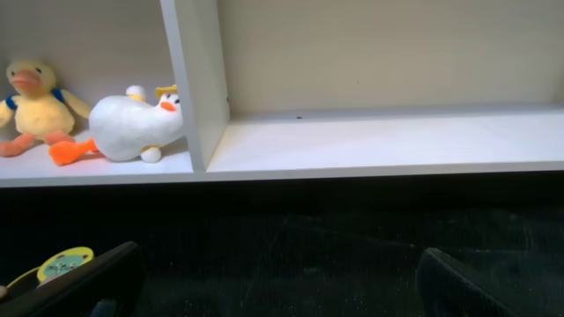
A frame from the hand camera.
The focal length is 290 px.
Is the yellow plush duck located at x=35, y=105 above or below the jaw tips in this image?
The yellow plush duck located at x=35, y=105 appears above the jaw tips in the image.
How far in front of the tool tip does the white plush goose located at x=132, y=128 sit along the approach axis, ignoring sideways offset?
22.0 cm in the pointing direction.
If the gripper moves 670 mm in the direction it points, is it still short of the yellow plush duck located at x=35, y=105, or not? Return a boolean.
False
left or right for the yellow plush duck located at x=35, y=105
From what I can see, left.
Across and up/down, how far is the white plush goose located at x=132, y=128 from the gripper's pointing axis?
In the gripper frame, pointing the fingers straight at the white plush goose located at x=132, y=128 calls for a shift of 16.7 cm to the left and 4.4 cm down.
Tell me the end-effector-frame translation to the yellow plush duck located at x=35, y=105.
It's 33.1 cm to the left, 4.1 cm down and 29.1 cm forward in the gripper's frame.
